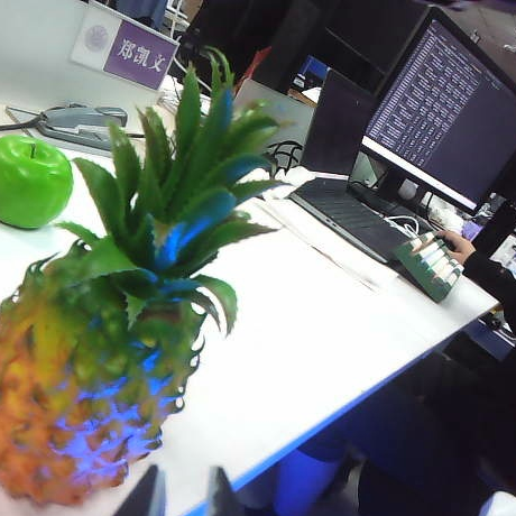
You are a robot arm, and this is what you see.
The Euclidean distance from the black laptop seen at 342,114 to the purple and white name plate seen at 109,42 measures 57 cm.
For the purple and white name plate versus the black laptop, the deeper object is the black laptop.
